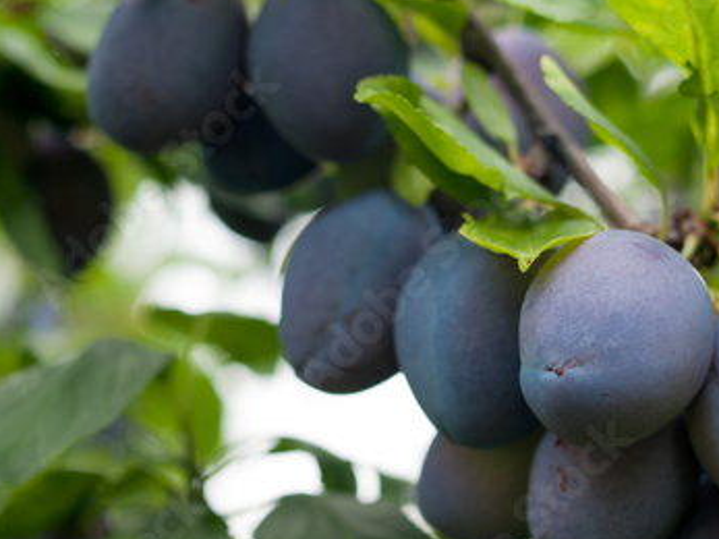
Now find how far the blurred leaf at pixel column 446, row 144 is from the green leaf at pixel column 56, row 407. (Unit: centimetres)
12.3 centimetres
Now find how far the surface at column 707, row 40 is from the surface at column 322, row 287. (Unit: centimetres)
9.6 centimetres
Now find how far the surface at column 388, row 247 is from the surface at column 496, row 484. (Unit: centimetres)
5.6 centimetres
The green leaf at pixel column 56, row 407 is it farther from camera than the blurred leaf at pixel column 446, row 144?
yes
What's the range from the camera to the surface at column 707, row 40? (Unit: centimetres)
30.3 centimetres
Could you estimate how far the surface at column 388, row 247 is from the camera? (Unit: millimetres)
330 millimetres
